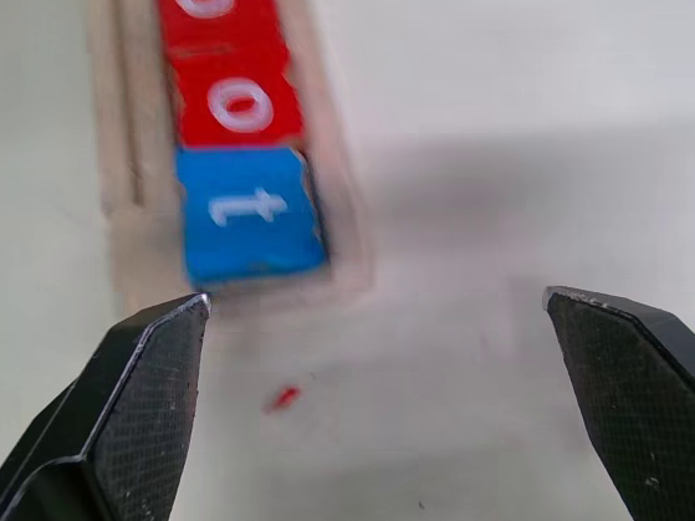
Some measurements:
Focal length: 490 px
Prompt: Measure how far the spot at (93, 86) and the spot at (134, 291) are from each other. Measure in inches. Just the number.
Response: 2.2

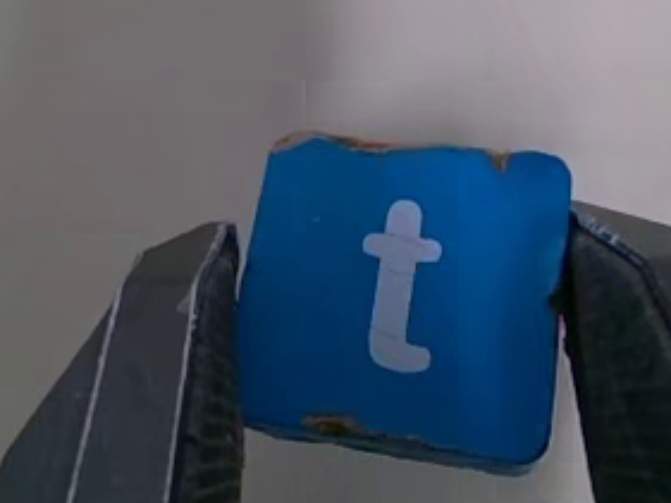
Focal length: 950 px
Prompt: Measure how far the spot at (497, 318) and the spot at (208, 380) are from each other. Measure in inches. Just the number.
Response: 1.3

